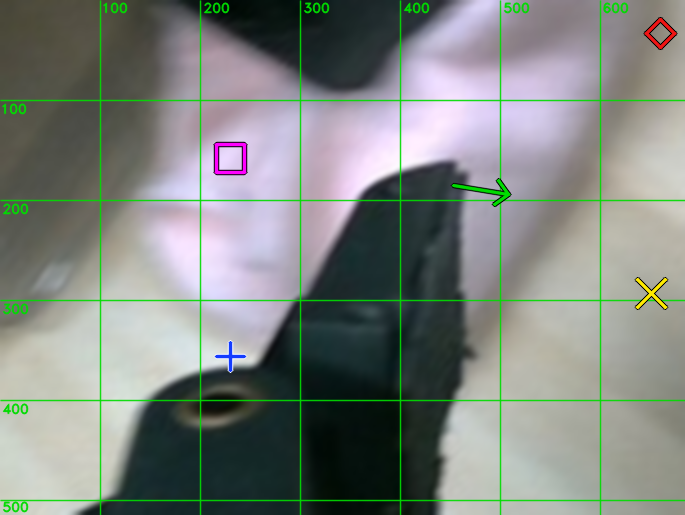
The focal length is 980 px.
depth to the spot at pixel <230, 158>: 17 cm
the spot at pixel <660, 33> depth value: 14 cm
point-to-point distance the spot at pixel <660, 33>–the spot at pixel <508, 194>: 4 cm
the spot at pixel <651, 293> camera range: 14 cm
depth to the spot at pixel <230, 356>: 16 cm
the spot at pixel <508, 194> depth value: 14 cm
